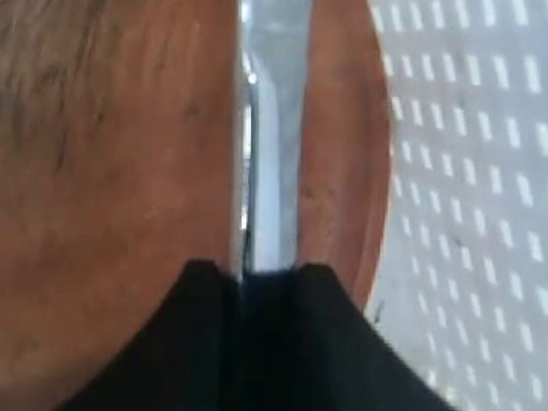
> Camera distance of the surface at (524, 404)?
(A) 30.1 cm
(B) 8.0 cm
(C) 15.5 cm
C
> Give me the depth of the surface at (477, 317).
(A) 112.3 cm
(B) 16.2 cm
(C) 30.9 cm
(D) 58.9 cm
B
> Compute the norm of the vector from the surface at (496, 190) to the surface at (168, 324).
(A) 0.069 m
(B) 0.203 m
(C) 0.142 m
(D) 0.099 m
A
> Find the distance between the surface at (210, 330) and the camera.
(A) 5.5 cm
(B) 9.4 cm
B
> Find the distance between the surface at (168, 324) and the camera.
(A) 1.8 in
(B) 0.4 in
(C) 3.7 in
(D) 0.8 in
C
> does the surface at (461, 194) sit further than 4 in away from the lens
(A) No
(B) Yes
B
